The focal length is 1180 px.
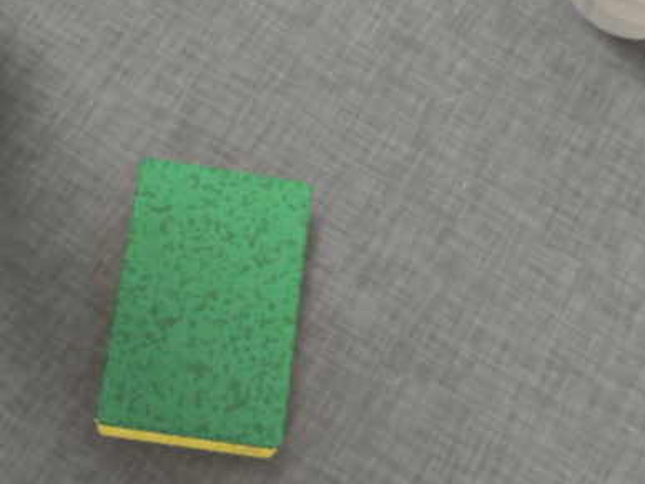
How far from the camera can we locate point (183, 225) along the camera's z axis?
0.439 m

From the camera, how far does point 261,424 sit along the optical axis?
42.0 cm

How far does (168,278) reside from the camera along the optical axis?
1.416 feet

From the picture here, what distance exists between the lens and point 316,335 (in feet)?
1.510

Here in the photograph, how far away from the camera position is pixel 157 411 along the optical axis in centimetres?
41.5

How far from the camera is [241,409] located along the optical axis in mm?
420

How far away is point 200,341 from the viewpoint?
1.397 feet
